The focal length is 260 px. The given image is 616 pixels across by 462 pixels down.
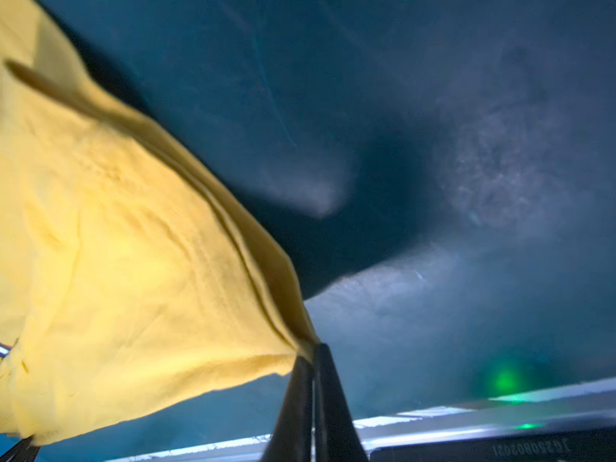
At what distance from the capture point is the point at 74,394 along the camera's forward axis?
21.4cm

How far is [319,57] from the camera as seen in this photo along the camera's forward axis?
6.8 cm

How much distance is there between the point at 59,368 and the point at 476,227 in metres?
0.283

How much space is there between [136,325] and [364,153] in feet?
0.470

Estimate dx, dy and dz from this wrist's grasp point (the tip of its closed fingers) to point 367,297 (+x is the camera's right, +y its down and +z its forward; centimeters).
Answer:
(2.7, -2.0, 1.3)

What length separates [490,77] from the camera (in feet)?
0.205

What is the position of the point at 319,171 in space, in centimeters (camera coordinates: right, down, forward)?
(0.4, -1.9, 8.5)

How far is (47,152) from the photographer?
89mm

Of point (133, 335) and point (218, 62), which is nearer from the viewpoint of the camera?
point (218, 62)

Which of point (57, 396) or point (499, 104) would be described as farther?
point (57, 396)

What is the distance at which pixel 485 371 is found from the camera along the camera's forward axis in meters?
0.117

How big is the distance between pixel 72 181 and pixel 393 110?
0.373 ft

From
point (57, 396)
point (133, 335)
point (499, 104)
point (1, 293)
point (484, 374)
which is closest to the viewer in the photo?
point (499, 104)

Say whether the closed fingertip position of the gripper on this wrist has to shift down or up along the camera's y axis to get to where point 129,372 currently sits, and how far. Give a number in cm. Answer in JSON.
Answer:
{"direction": "down", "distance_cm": 3.8}

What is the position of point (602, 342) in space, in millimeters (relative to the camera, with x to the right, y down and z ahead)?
(105, 37, 96)

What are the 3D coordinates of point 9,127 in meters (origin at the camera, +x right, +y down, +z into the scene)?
(-0.106, -0.034, 0.088)

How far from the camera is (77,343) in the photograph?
169 millimetres

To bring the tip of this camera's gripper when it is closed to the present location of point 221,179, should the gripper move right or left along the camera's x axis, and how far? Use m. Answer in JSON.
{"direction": "left", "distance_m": 0.030}

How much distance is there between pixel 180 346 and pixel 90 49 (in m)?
0.123

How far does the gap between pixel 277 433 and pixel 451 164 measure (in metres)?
0.080

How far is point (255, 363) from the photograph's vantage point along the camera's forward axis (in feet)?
0.439

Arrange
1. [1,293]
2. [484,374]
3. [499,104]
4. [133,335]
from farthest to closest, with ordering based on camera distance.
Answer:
[1,293] → [133,335] → [484,374] → [499,104]

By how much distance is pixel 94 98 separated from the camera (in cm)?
8.3

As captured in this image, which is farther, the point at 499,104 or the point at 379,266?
the point at 379,266

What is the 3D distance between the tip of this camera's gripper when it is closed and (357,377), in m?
0.059

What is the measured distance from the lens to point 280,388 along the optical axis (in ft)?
0.545

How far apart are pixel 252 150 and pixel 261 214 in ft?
0.077
